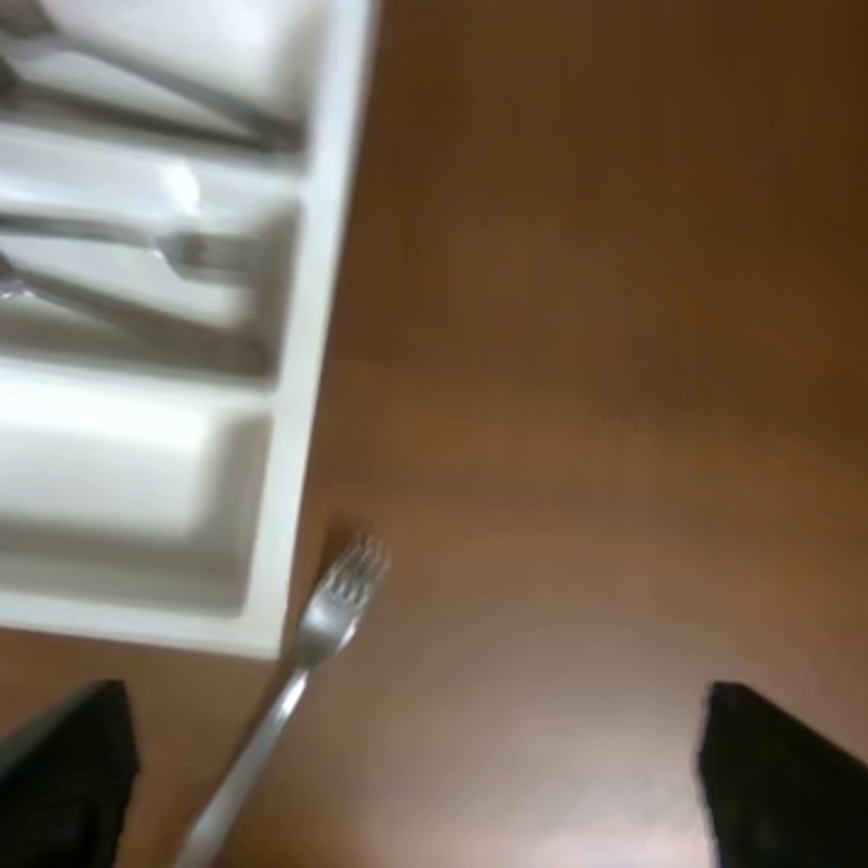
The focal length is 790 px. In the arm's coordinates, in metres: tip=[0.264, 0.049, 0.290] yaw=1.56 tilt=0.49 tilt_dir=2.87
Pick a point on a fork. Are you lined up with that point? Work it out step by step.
Fork: at (353, 577)
Going straight down, the gripper lands at: (327, 529)
Error right in the picture ≈ 0.012 m
Error up in the picture ≈ -0.024 m
Picture right, in the arm's axes = (cos(yaw), sin(yaw)) = (cos(1.56), sin(1.56)) = (0.011, 1.000)
Picture up, in the arm's axes = (-sin(yaw), cos(yaw)) = (-1.000, 0.011)
Move = error right × picture right + error up × picture up = 0.012 × (0.011, 1.000) + (-0.024) × (-1.000, 0.011) = (0.024, 0.012) m
Goal = tip + move = (0.264, 0.049) + (0.024, 0.012) = (0.288, 0.061) m
Distance to move = √(0.024² + 0.012²) = 0.027 m
Lined up (within 0.02 m)? 0.027 ≥ 0.02, so no
